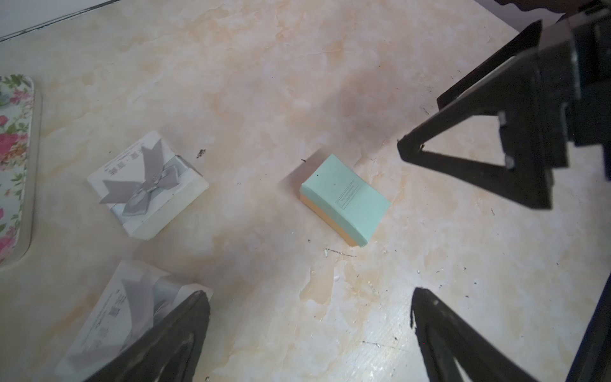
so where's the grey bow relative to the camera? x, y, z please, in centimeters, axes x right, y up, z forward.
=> (-16.1, -0.9, 19.3)
